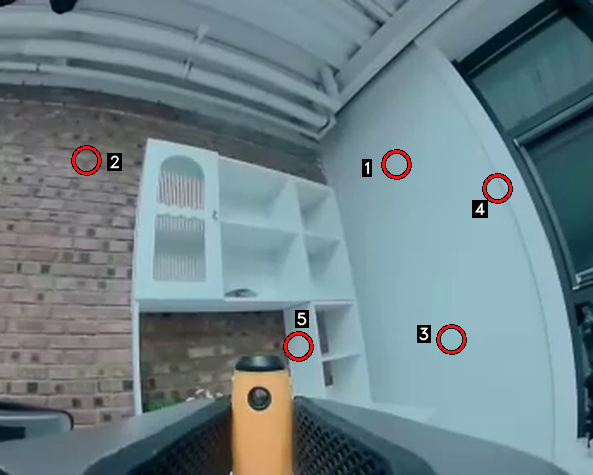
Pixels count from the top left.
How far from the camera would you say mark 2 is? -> 103.4 cm.
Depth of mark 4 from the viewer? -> 107.9 cm.
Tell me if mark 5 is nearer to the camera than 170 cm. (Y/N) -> Y.
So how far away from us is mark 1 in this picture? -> 153.7 cm.
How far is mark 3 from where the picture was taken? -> 110.7 cm.
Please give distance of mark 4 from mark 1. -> 60.3 cm.
